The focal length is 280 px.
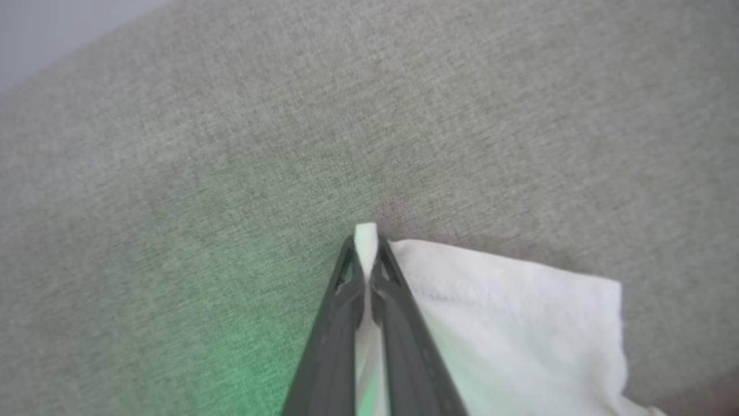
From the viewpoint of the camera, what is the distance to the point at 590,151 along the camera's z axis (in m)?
0.10

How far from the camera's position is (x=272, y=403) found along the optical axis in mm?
101

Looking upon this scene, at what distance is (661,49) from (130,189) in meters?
0.20

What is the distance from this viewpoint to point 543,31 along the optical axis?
9.6 cm

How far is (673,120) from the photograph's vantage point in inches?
3.71

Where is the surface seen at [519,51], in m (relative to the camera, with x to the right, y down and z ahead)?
(0.053, -0.051, 0.097)

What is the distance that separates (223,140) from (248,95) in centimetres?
1.9

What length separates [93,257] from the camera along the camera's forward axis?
0.10 metres

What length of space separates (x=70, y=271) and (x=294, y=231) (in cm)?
8.9

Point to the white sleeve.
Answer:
(508,323)

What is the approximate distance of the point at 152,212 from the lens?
0.332 feet

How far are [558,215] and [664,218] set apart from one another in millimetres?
40

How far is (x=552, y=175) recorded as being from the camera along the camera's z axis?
97mm

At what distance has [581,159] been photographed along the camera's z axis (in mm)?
96

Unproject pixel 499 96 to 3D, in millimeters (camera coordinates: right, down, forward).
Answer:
(46, -35, 97)
